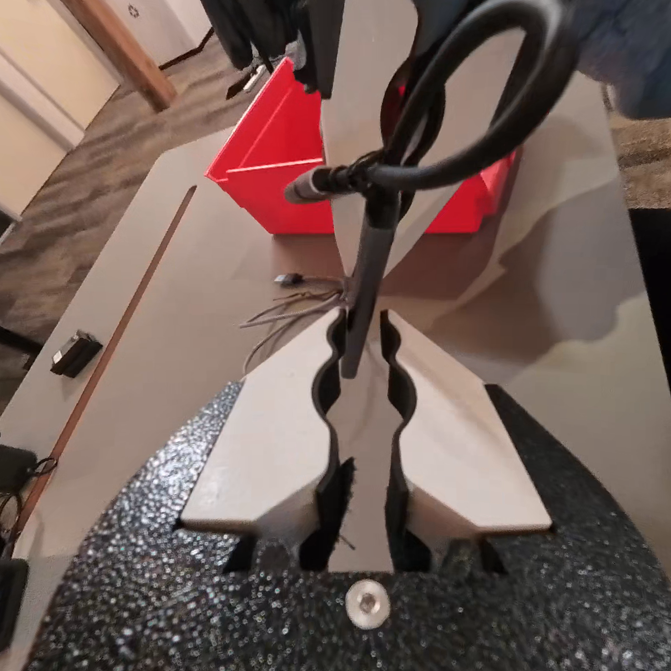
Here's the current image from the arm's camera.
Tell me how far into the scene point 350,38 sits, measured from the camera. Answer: approximately 4.9 in
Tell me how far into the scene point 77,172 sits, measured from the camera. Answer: approximately 137.2 in
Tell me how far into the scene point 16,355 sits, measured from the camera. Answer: approximately 87.5 in
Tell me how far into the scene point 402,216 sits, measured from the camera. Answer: approximately 5.7 in
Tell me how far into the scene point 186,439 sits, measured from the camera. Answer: approximately 3.2 in
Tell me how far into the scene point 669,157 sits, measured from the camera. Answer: approximately 40.4 in
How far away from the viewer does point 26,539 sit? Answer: approximately 15.8 in
